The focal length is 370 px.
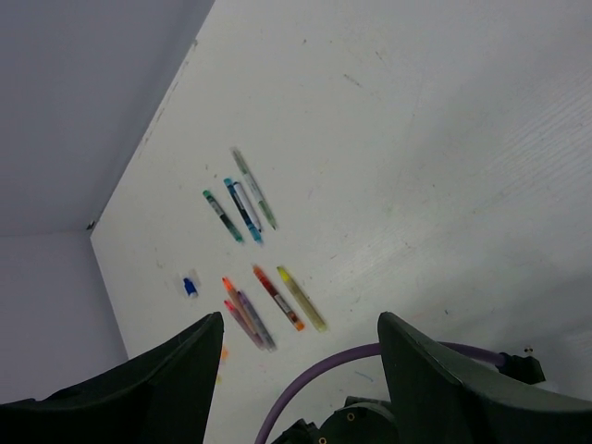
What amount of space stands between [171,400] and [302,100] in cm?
40.8

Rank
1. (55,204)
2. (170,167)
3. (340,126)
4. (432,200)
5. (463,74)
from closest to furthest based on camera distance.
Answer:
(463,74) < (432,200) < (340,126) < (170,167) < (55,204)

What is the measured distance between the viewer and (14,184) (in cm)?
74.5

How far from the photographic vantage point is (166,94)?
0.65 m

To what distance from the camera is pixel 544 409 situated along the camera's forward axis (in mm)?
54

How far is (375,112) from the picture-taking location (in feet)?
1.26

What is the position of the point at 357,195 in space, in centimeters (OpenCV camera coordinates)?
(6.1, -3.6, 41.1)

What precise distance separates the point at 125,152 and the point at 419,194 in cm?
69.8

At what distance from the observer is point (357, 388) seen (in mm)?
448

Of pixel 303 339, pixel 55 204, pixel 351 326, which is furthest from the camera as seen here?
pixel 55 204

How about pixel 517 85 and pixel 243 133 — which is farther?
pixel 243 133

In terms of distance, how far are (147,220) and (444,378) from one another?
0.77 meters

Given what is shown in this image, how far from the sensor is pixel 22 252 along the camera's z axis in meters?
0.86

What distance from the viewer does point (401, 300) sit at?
392mm

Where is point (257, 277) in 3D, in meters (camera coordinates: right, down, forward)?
(-0.068, 0.073, 0.545)

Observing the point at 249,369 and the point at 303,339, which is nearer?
the point at 303,339

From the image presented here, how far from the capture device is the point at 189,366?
103mm

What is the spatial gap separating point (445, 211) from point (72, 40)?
58.1cm

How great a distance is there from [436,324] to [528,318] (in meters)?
0.09

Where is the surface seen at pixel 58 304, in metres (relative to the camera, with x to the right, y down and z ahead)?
(-0.583, 0.183, 0.857)

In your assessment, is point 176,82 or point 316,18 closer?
point 316,18

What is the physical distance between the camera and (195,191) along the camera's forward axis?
626mm

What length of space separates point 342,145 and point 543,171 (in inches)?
7.90
